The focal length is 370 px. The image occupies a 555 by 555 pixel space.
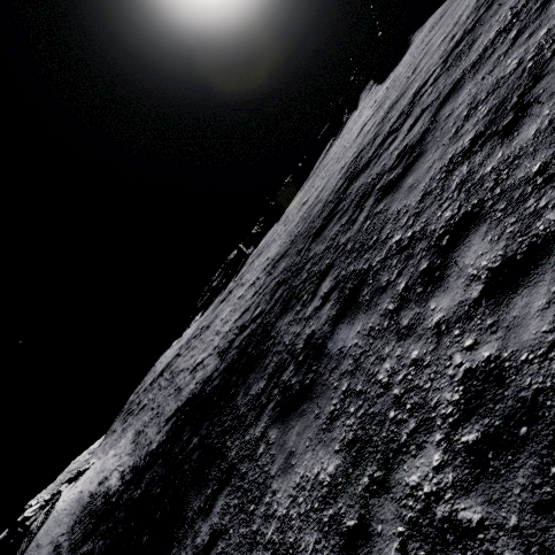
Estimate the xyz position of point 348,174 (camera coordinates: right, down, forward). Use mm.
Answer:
(2290, -3297, 11302)

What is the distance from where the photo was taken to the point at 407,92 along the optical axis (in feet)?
32.3

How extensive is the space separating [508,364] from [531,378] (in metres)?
0.20

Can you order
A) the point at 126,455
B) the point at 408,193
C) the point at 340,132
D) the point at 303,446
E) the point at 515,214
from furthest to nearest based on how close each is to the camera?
the point at 340,132, the point at 126,455, the point at 408,193, the point at 303,446, the point at 515,214

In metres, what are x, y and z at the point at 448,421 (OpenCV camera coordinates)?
(1.19, 0.99, 2.49)

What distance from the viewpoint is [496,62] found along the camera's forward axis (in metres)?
4.84

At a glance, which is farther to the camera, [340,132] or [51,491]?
[51,491]

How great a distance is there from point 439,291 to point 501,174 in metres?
1.27

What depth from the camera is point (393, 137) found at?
8.43m

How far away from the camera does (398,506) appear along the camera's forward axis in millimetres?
2574

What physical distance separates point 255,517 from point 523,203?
4719mm

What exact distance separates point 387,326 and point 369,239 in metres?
2.39

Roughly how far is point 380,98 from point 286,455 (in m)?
15.5

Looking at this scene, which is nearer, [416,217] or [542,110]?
[542,110]

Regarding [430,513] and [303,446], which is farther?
[303,446]

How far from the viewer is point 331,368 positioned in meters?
4.89

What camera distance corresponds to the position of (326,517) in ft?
11.0

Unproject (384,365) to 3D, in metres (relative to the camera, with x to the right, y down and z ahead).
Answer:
(1.08, 0.88, 3.65)

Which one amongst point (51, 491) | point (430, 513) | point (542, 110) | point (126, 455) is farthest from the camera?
point (51, 491)

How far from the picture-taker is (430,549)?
2.16m

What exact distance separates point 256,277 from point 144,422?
1041 centimetres

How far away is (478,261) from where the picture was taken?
118 inches

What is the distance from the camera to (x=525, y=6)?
16.2ft
